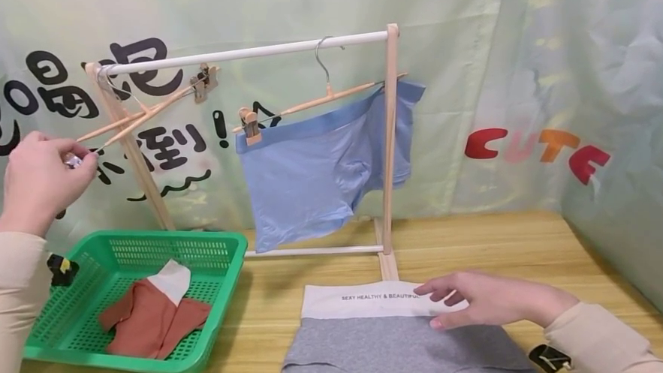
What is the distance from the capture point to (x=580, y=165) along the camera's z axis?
2.223 ft

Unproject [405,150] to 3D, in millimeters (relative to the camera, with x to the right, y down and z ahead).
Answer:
(137, -74, 666)

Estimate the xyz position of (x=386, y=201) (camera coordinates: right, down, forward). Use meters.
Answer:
(0.094, 0.028, 0.619)

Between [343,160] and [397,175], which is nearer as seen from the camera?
[343,160]

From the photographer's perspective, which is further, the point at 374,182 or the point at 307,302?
the point at 374,182

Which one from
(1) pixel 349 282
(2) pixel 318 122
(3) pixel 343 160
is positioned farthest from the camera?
(1) pixel 349 282

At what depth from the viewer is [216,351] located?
57.1 centimetres

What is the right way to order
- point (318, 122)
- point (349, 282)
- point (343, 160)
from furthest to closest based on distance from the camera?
point (349, 282) > point (343, 160) > point (318, 122)

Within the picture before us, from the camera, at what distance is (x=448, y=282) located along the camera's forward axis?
496 mm

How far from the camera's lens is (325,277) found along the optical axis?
681 mm

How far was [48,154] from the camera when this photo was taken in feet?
1.267

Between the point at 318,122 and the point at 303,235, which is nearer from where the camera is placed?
the point at 318,122

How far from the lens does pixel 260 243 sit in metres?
0.537

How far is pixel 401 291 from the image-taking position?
63.3 centimetres

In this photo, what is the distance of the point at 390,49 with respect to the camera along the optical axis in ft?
1.539

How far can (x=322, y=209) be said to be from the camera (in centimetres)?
61.4

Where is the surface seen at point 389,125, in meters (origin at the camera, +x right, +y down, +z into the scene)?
(0.086, -0.101, 0.531)

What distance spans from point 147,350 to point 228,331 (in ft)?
0.425

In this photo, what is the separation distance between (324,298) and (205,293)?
0.229m

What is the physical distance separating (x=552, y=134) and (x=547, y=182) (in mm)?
129

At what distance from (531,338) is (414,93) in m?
0.441

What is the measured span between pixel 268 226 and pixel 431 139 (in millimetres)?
351

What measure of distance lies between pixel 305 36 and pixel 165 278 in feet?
1.802
